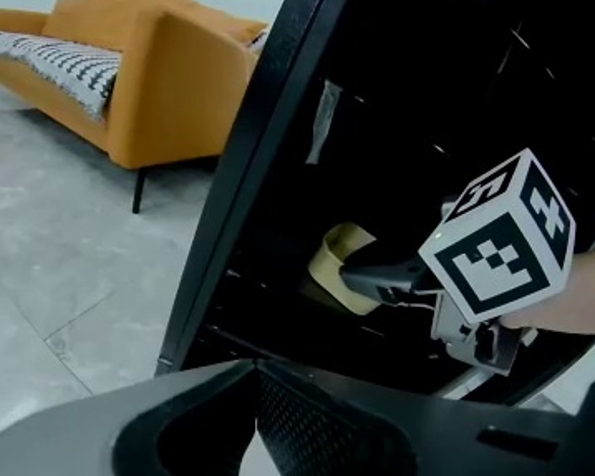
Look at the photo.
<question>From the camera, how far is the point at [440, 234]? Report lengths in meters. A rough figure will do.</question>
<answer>0.16 m</answer>
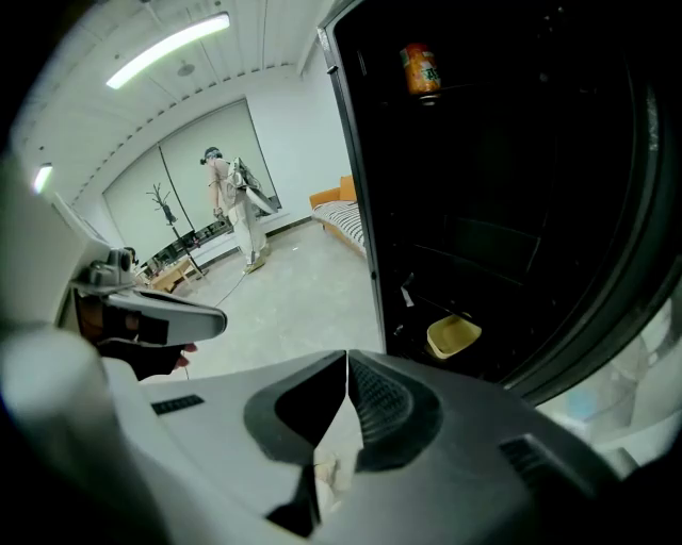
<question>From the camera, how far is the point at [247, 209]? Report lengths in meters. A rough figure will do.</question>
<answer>1.75 m</answer>
